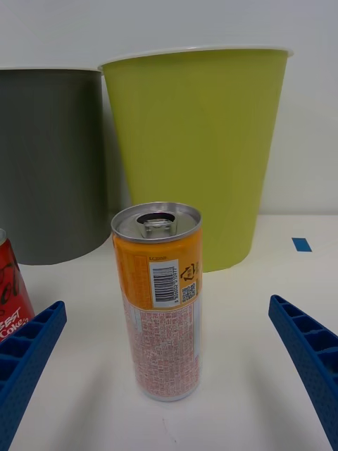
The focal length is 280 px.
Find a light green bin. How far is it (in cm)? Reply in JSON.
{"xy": [196, 141], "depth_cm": 25.7}
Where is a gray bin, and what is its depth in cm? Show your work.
Location: (48, 161)
Edge pixels: (55, 69), (55, 263)
Span in the image = 263 - 69 = 194 px
Actual span ≈ 23.0 cm
Distance from the camera = focal length * actual span / span in the image = 280 * 23.0 / 194 = 33.2 cm
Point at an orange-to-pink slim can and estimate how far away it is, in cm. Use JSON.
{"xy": [161, 299], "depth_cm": 15.0}
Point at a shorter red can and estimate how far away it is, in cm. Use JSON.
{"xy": [12, 292], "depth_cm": 21.9}
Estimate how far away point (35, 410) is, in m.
0.194
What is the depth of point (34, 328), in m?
0.124
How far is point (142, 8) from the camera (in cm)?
37.1
